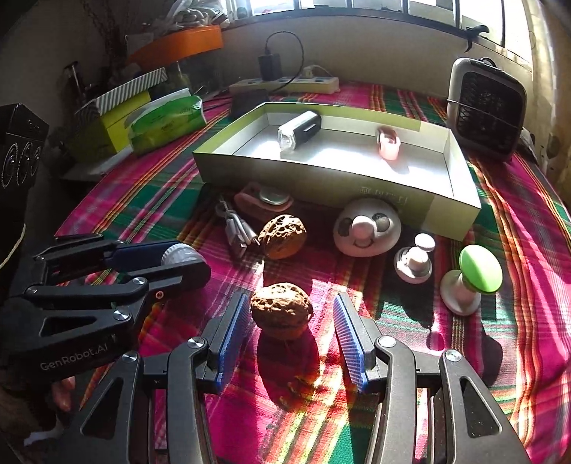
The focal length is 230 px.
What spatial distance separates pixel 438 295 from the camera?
118mm

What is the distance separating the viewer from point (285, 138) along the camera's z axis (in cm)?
23.0

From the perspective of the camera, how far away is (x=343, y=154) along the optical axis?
0.753 feet

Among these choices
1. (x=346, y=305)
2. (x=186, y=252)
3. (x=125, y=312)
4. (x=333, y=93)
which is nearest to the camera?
(x=125, y=312)

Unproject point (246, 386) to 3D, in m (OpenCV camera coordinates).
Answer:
(-0.021, 0.080, 0.099)

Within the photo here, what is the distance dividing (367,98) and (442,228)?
14.30 inches

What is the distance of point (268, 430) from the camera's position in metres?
0.082

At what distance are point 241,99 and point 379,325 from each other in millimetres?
452

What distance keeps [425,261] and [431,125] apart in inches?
7.37

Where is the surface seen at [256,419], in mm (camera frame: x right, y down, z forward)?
(-15, 93, 86)

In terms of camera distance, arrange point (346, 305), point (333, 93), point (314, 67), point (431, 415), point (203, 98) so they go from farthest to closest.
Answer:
point (203, 98) → point (314, 67) → point (333, 93) → point (346, 305) → point (431, 415)

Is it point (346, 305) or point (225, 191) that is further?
point (225, 191)

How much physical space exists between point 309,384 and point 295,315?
0.128 feet

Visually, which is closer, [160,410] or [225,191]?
[160,410]

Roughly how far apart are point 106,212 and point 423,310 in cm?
33.7

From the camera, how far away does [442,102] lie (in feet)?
1.289

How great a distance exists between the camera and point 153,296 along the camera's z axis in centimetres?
9.9

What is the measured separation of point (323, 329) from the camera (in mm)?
117

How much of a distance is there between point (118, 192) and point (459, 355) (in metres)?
0.366

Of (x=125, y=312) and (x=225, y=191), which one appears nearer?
(x=125, y=312)

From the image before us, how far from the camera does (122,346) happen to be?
0.218 feet

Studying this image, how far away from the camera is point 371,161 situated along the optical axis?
217mm

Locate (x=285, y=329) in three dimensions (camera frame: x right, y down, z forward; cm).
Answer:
(0.0, 4.6, 10.3)
